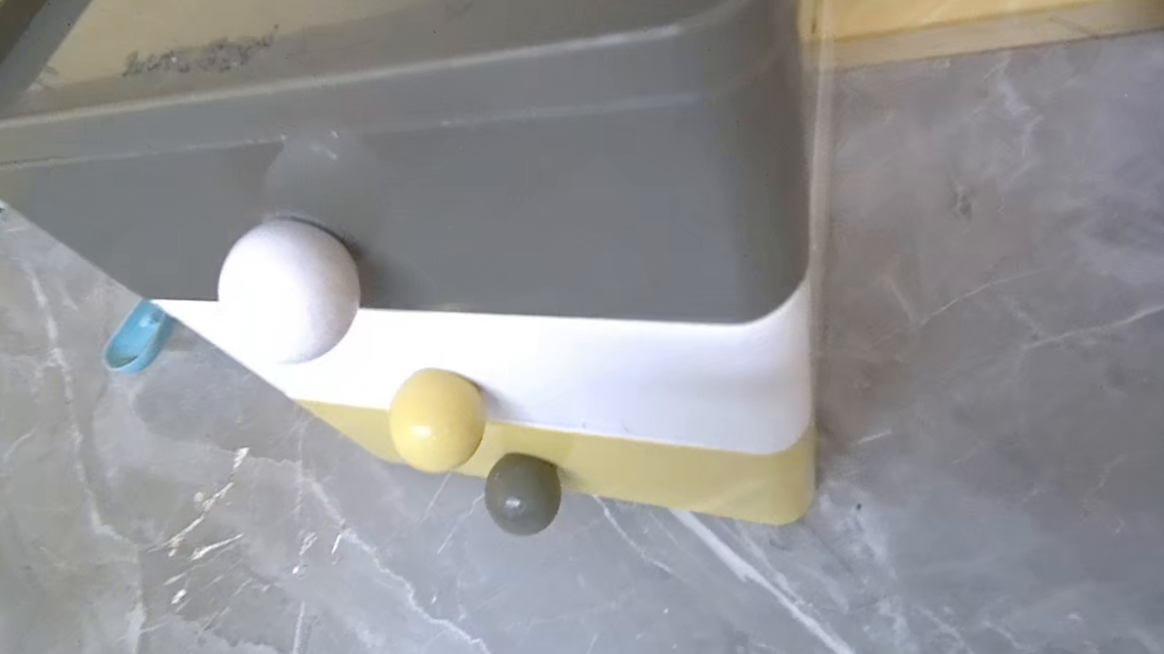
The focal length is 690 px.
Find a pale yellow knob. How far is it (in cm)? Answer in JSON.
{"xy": [435, 406], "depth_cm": 19.8}
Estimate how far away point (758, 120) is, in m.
0.10
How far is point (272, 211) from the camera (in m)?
0.15
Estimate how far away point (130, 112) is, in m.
0.13
